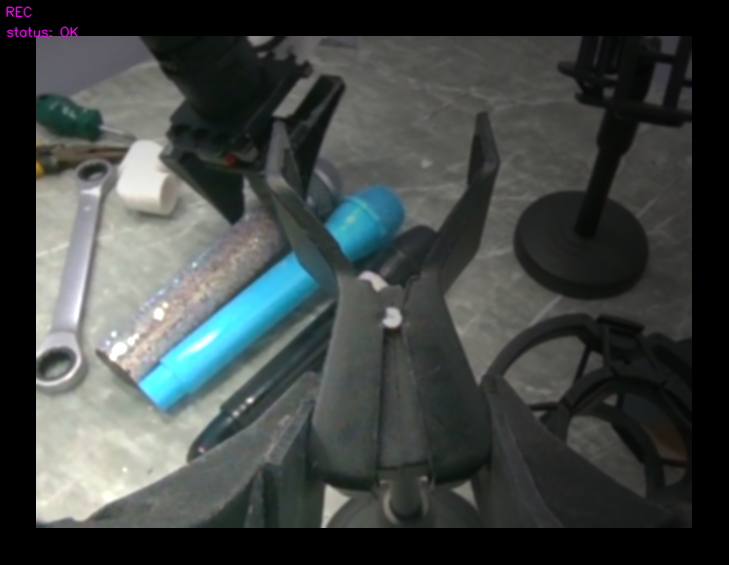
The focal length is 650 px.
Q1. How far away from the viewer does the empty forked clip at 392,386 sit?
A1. 12 cm

